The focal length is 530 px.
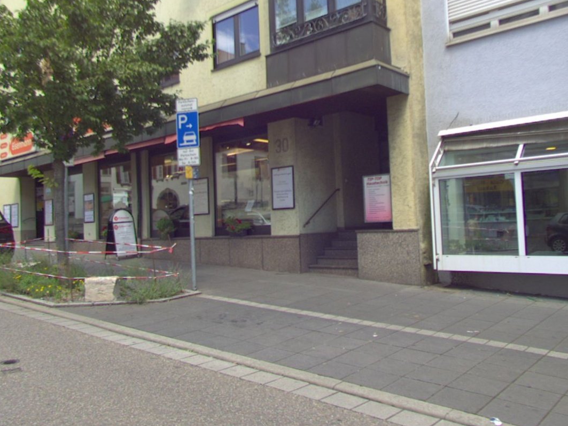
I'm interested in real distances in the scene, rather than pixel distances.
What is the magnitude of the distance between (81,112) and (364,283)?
223 inches

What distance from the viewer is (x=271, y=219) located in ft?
37.4

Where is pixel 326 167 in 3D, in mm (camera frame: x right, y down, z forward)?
(930, -983, 11713)

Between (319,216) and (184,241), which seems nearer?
(319,216)

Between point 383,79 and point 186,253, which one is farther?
point 186,253

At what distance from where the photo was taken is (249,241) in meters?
11.8

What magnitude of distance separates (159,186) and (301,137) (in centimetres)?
543

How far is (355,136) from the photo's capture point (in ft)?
40.7

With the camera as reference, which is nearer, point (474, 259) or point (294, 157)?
point (474, 259)

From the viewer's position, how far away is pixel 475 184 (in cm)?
863

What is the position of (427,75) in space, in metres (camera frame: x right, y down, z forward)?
(2.60, -2.42, 9.61)

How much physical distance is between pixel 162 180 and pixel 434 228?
27.4 ft

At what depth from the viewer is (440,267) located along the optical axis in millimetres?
9292

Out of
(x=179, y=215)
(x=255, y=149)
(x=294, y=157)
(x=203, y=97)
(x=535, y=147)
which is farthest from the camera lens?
(x=179, y=215)

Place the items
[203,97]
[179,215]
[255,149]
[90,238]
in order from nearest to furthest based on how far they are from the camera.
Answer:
1. [203,97]
2. [255,149]
3. [90,238]
4. [179,215]

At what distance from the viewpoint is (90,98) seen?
9000mm

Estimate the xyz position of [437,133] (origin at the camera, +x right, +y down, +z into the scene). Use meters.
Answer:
(2.72, -1.36, 9.41)

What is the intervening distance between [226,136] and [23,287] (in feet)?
17.5

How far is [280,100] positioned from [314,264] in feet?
11.2

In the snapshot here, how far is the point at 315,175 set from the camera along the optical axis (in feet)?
37.5

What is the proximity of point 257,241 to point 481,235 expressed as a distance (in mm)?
4793

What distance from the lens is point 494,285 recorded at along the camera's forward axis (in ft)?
28.9

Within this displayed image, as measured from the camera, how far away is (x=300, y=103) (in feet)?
31.4
